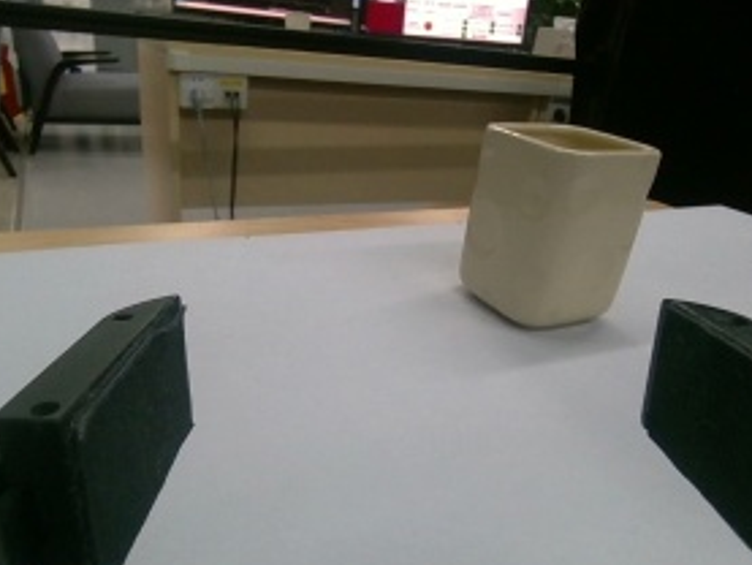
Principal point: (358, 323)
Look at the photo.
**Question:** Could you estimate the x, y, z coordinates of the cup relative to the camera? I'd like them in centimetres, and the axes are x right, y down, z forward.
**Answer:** (11.0, -5.5, 32.4)

